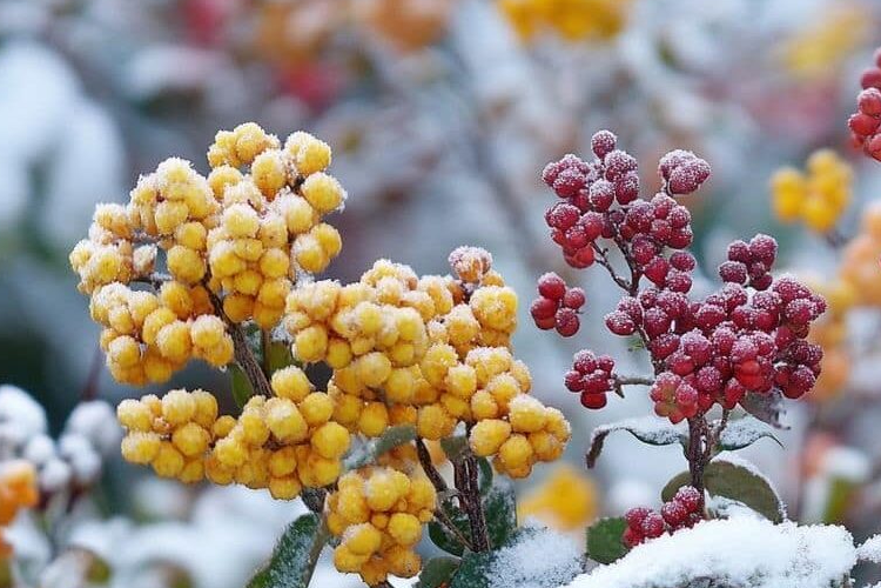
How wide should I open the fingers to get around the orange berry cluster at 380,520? 2.4 cm.
